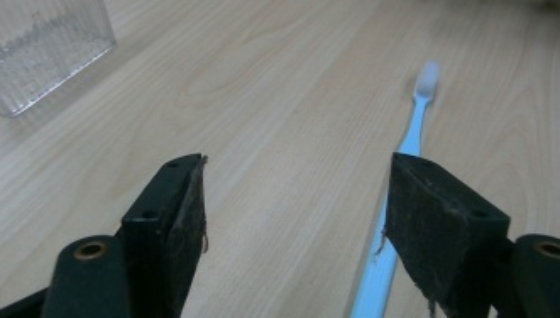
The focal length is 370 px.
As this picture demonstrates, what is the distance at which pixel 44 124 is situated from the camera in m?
0.229

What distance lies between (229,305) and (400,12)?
27.3cm

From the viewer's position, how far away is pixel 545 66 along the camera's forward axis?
272mm

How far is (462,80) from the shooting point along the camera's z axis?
26.1 centimetres

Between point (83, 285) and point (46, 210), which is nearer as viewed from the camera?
point (83, 285)

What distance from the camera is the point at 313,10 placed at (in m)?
0.314

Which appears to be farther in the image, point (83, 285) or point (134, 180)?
point (134, 180)

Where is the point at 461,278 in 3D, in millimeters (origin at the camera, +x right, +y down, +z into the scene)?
(35, 23, 72)

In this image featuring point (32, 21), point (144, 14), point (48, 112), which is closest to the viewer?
point (32, 21)

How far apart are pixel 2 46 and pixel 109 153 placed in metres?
0.087

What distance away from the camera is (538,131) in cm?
23.3

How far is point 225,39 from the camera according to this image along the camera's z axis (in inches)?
11.32

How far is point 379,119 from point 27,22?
224 millimetres

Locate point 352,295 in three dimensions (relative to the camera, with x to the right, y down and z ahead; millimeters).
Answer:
(33, 62, 168)

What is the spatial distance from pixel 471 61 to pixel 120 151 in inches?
9.96

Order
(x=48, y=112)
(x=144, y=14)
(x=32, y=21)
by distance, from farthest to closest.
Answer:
1. (x=144, y=14)
2. (x=48, y=112)
3. (x=32, y=21)

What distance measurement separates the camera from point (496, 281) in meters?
0.071

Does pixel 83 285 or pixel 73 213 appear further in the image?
pixel 73 213

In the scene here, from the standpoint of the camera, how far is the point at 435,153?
0.722ft

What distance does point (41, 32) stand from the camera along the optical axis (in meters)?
0.222

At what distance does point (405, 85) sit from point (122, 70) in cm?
20.2

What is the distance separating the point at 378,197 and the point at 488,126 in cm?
9.5

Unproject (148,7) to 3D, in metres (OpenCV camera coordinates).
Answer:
(-0.116, -0.133, 0.316)
